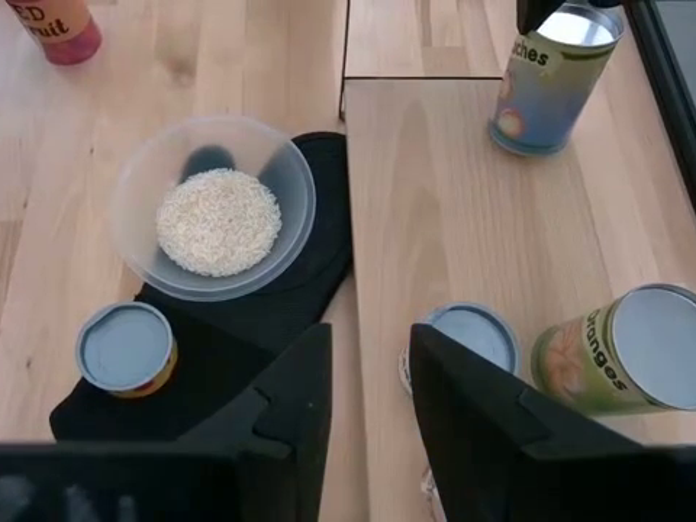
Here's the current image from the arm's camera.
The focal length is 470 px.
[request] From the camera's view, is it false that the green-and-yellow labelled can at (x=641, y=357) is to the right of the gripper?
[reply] no
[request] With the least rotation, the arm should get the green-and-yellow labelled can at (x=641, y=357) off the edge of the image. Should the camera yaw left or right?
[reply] left
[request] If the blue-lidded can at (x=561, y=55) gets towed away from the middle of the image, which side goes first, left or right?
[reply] right
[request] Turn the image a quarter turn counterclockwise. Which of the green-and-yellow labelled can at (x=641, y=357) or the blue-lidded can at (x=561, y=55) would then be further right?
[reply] the green-and-yellow labelled can
